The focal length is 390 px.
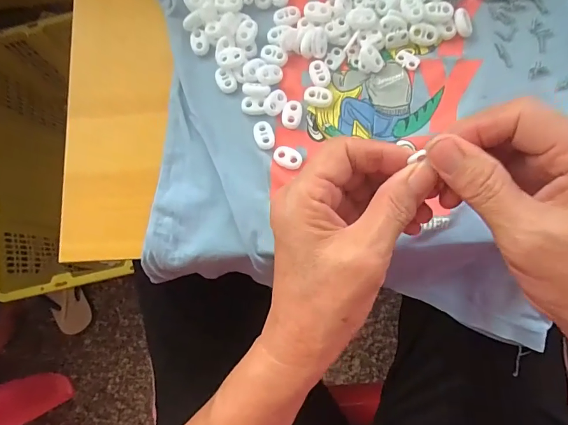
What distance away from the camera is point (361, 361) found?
30.69 inches

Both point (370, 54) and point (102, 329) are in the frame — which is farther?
point (102, 329)

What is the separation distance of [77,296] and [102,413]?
0.815ft

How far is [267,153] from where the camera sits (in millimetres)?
303

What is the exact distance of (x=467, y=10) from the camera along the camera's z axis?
1.013 feet

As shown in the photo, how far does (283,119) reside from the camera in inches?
11.99

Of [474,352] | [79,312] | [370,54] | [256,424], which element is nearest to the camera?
[256,424]

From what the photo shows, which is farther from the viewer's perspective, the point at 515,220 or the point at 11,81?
the point at 11,81

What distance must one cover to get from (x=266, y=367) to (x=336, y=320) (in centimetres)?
4.8

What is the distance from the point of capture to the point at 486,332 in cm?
32.0

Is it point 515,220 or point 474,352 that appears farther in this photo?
point 474,352

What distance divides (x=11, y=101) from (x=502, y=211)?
2.809 feet

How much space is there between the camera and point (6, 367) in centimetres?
83.3

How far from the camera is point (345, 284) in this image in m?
0.183

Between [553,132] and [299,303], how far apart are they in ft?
0.462

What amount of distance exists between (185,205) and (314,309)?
156 mm

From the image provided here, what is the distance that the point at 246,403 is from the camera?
20.6cm

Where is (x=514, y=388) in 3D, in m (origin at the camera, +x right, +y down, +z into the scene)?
(0.190, 0.145, 0.320)

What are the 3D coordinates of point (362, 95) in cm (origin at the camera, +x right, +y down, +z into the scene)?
(6.2, -9.3, 30.7)

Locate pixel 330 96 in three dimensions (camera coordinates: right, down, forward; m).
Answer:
(0.037, -0.091, 0.305)

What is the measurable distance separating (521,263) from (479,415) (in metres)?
0.237

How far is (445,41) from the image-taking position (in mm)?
308

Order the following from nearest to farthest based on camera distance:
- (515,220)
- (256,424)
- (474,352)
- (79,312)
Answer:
(515,220) → (256,424) → (474,352) → (79,312)
